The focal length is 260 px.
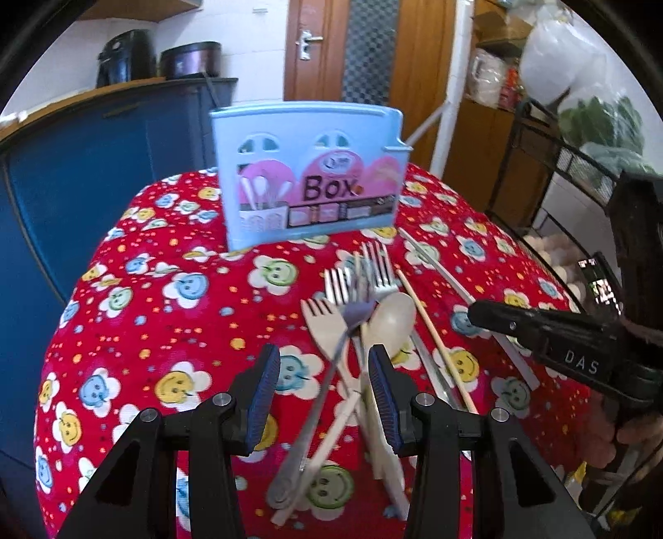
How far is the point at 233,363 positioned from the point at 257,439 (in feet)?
0.294

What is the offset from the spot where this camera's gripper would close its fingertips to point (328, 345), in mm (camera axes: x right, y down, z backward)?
(2, 5, -34)

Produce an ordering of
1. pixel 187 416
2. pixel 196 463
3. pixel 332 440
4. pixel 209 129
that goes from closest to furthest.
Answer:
pixel 196 463 < pixel 187 416 < pixel 332 440 < pixel 209 129

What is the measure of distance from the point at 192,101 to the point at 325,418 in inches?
43.57

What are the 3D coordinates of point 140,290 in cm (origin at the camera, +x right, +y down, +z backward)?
(-16.2, 0.6, -18.1)

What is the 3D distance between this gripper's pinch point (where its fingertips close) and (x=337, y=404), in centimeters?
3.9

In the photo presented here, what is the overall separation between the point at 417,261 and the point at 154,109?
0.842 meters

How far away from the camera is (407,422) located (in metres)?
0.069

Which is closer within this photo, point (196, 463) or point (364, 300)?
point (196, 463)

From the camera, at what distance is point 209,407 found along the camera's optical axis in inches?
2.92

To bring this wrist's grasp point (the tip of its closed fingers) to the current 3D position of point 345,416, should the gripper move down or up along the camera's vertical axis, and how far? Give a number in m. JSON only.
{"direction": "down", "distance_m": 0.039}

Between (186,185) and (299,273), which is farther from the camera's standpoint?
(186,185)

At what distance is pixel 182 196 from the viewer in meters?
0.337

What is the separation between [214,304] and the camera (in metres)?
0.186

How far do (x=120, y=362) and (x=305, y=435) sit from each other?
144 millimetres

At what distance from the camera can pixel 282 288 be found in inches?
7.89

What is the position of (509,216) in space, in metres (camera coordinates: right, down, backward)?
(0.647, -0.240, -0.712)

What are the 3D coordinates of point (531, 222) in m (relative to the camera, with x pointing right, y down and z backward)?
(0.566, -0.170, -0.527)

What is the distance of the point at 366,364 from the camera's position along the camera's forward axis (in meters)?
0.157

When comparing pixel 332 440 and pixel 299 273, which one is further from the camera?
pixel 299 273

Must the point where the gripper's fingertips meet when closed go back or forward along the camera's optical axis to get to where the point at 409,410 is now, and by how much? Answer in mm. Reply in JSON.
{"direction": "back", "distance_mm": 57}

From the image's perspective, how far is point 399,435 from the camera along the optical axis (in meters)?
0.065

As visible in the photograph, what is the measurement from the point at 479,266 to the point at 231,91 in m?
1.434

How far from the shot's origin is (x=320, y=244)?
0.779 ft

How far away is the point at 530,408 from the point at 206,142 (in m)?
1.275

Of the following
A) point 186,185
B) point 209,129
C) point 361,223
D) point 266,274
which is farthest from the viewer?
point 209,129

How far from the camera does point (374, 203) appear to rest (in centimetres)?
25.5
